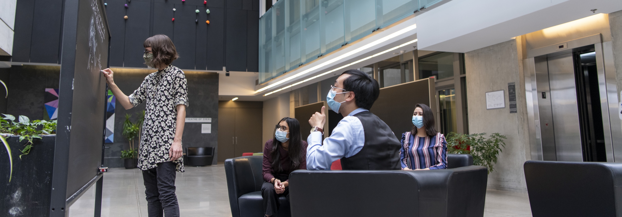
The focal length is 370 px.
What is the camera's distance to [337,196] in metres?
1.32

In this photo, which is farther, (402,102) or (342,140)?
(402,102)

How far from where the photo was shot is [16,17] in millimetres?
10039

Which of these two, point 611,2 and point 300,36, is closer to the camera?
point 611,2

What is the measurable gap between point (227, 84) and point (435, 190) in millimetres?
13730

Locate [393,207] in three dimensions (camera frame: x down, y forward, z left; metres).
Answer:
(0.33, 1.24, -0.28)

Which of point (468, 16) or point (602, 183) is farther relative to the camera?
point (468, 16)

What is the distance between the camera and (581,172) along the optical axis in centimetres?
181

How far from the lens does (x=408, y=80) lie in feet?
25.5

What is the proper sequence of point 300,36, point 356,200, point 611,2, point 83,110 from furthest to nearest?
point 300,36, point 611,2, point 83,110, point 356,200

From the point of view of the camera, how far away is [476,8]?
4898mm

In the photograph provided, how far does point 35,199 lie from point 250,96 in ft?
43.2

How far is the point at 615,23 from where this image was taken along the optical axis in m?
4.36

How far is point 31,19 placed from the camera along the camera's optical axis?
10133 millimetres

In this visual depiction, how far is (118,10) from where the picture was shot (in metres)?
11.6

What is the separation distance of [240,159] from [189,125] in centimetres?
1085

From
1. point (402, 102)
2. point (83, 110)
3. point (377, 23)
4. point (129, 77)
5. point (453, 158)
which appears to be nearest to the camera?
point (83, 110)

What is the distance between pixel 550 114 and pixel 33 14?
12.4 m

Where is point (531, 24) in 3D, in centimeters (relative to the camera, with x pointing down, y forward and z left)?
(-104, 460, -273)

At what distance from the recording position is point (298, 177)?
4.54ft

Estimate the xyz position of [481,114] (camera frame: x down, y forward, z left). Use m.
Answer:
(0.09, 5.96, -2.74)

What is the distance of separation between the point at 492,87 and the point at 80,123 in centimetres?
568

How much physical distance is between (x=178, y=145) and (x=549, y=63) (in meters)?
5.48
